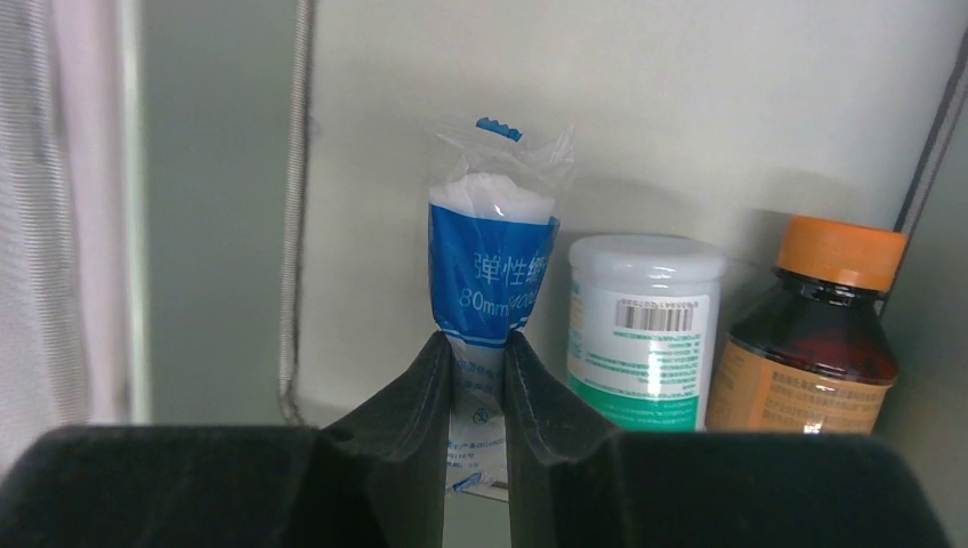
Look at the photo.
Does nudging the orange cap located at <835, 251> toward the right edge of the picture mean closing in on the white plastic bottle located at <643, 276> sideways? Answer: no
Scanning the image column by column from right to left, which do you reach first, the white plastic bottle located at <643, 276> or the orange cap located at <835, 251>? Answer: the orange cap
